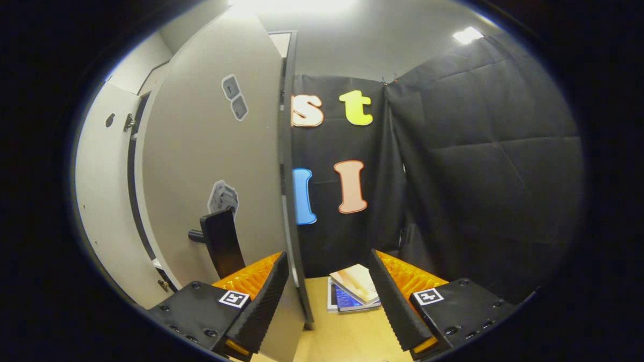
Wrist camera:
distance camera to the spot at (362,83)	947 millimetres
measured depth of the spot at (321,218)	836 millimetres
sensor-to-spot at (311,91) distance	866 millimetres
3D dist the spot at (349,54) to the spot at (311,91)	600 millimetres
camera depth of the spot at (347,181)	882 millimetres
